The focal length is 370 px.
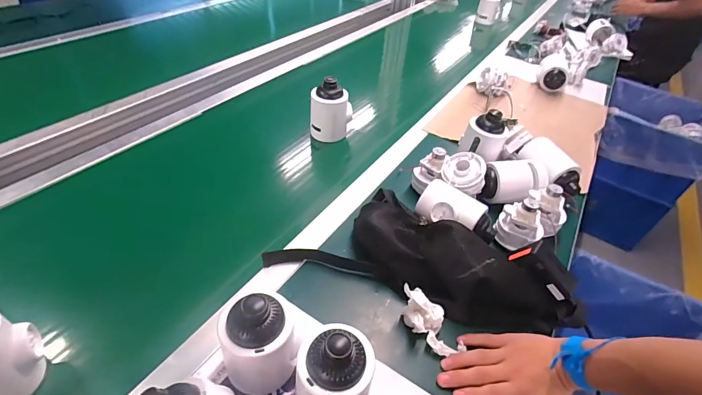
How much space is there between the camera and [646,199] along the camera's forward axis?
1494 millimetres

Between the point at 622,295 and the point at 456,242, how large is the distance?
1074mm

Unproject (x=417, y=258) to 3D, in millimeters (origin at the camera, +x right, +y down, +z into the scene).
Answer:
(92, 85, 510)

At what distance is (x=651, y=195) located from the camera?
147.4cm

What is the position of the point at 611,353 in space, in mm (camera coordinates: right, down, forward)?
(255, 153, 358)

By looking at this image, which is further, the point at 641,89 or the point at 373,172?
the point at 641,89

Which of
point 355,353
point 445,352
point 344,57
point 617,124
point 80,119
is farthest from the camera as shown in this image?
point 617,124

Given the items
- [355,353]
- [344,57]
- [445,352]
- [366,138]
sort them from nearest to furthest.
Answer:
[355,353] → [445,352] → [344,57] → [366,138]

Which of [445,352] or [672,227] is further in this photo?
[672,227]

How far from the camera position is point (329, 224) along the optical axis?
1.976 feet

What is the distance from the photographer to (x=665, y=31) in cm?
147.5

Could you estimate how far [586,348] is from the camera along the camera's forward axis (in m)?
0.403

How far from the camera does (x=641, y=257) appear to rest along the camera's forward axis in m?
1.615

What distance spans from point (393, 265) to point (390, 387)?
0.512 feet

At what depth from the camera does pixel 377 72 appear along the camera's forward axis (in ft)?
5.873

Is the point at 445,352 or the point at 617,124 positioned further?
the point at 617,124

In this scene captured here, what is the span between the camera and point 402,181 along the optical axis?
28.33 inches

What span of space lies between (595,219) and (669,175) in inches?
14.78

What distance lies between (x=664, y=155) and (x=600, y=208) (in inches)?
15.47

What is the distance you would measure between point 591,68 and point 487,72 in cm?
46.0

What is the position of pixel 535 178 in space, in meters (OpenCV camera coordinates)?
(0.322, -0.032, 0.641)

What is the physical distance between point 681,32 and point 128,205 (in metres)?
1.993

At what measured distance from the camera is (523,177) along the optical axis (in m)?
0.640
